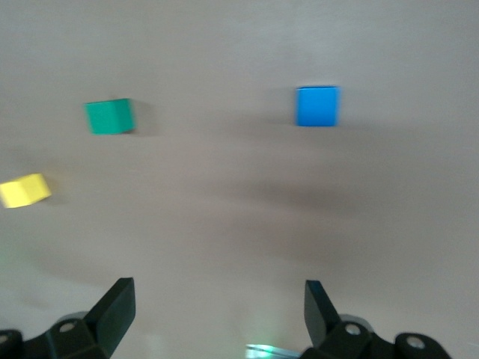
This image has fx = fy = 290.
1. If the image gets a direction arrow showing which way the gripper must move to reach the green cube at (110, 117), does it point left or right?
Left.
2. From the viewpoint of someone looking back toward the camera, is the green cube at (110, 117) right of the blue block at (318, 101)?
Yes.
